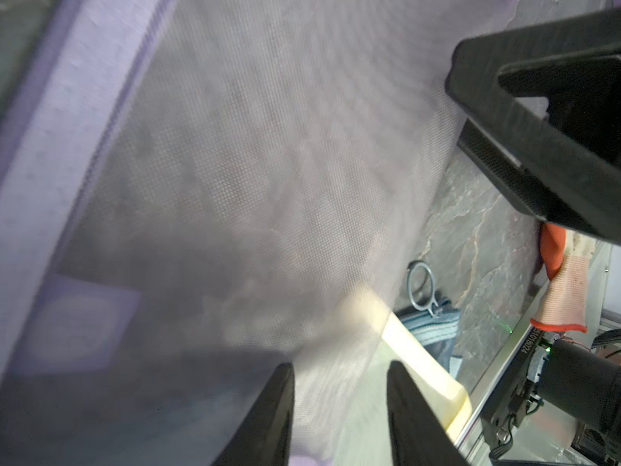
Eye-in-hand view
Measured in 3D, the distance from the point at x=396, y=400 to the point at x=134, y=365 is 77 millimetres.
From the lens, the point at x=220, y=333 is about 89 millimetres away.
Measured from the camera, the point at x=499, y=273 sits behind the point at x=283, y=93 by 108 millimetres.
